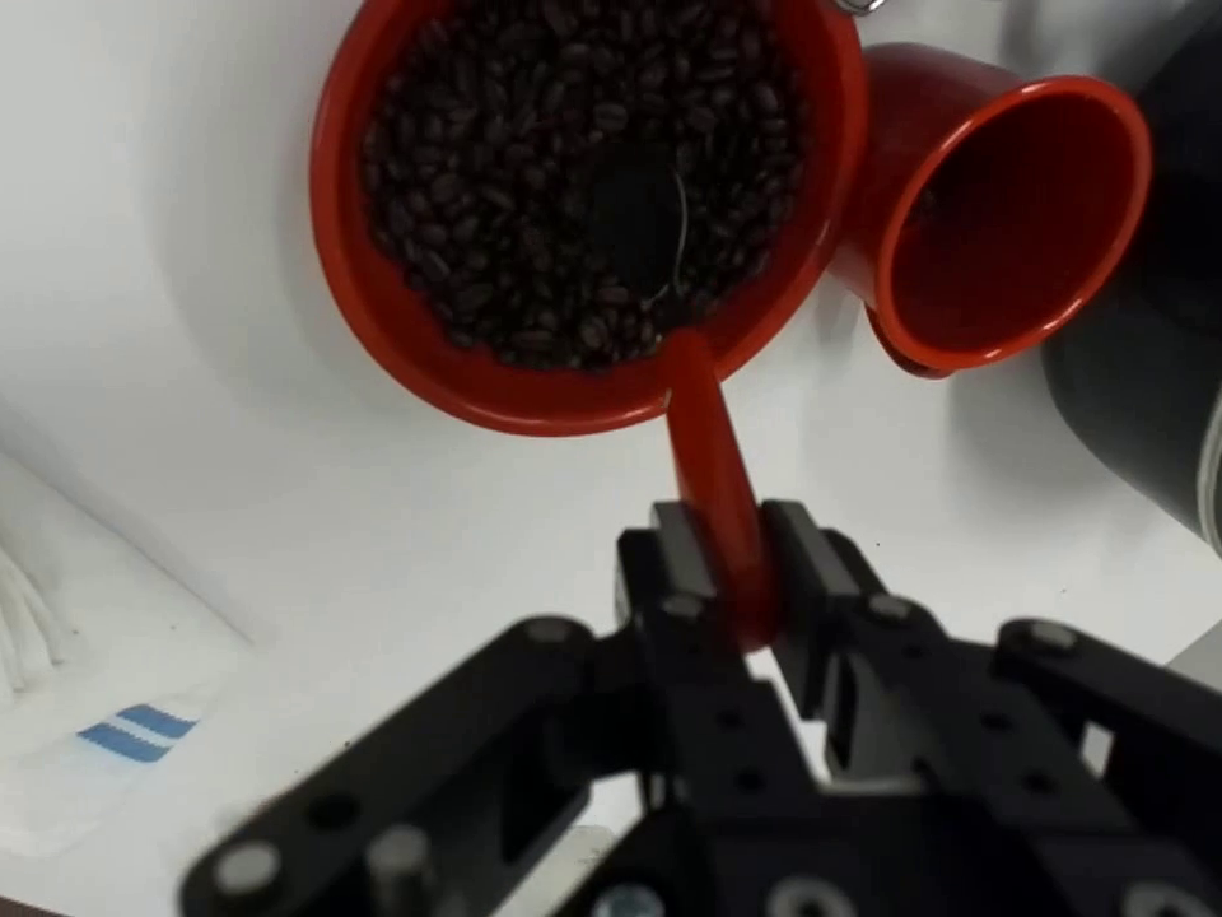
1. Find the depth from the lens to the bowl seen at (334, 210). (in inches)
9.9
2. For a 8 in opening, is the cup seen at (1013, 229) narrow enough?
yes
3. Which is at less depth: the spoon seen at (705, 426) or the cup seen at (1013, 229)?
spoon
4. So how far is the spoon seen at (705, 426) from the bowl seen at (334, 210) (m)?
0.129
